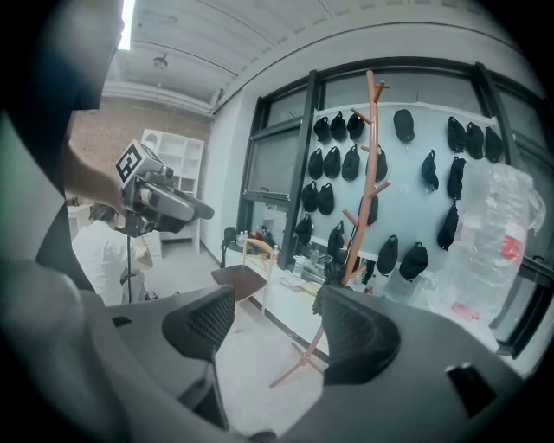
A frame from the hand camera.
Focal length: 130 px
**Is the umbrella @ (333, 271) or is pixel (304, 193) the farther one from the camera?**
pixel (304, 193)

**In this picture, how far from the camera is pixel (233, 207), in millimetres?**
roughly 1769 millimetres

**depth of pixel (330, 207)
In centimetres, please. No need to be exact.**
roughly 103 centimetres

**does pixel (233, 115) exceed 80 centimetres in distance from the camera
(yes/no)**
yes

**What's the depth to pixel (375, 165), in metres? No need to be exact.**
roughly 0.38 metres

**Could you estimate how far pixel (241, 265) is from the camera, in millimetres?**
roughly 1210 millimetres

